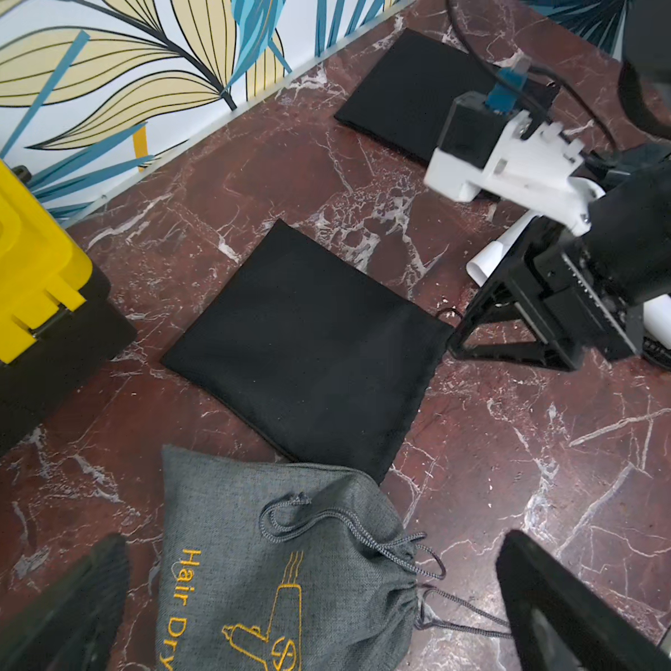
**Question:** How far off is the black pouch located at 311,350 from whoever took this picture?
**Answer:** The z-distance from the camera to the black pouch located at 311,350 is 40.5 cm.

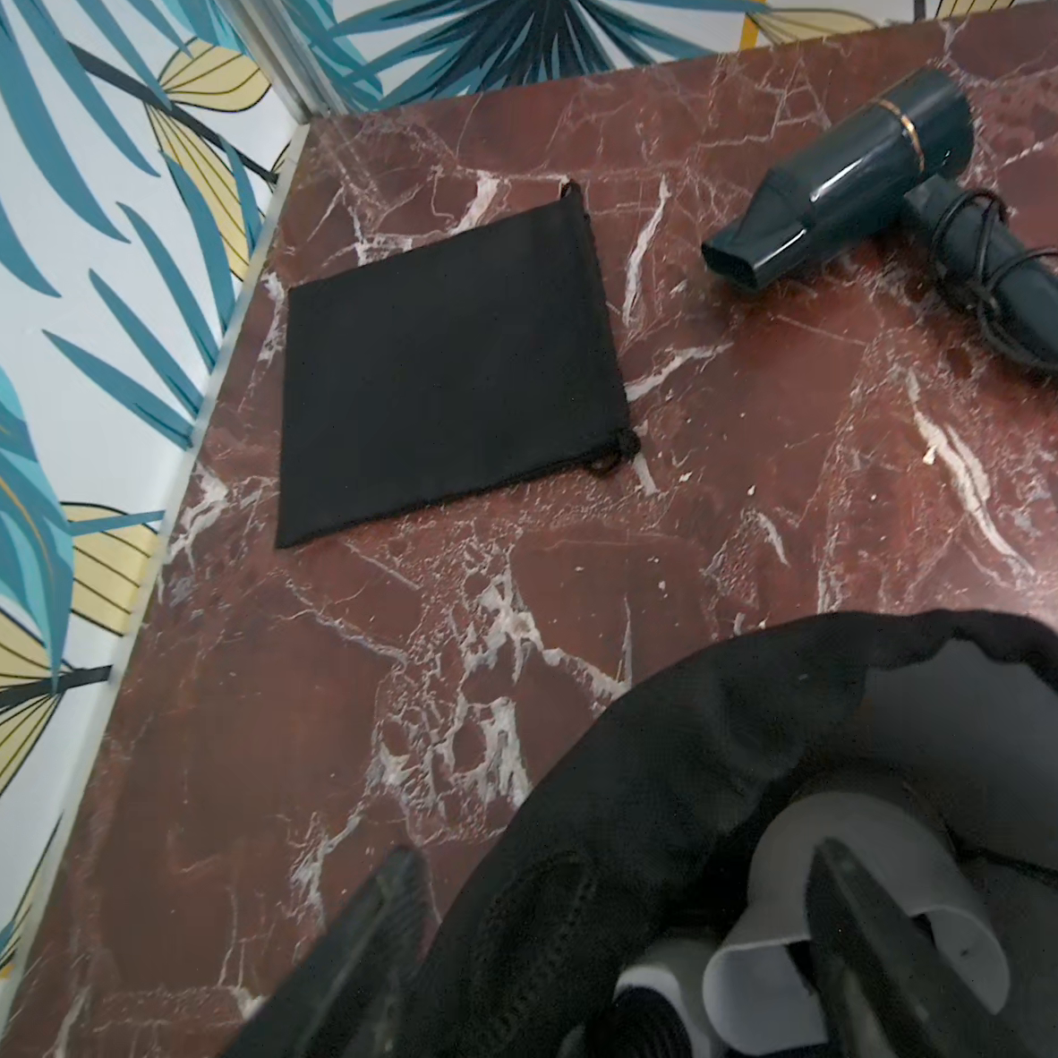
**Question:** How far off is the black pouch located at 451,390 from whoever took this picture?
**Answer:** The z-distance from the camera to the black pouch located at 451,390 is 41.8 cm.

